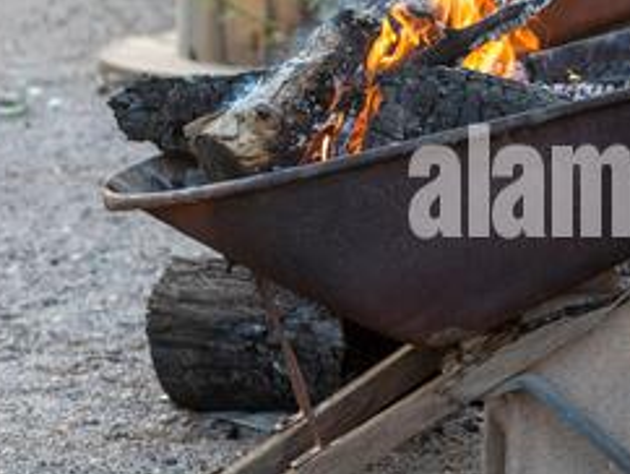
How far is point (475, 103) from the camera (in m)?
3.58
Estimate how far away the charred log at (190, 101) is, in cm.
392.4
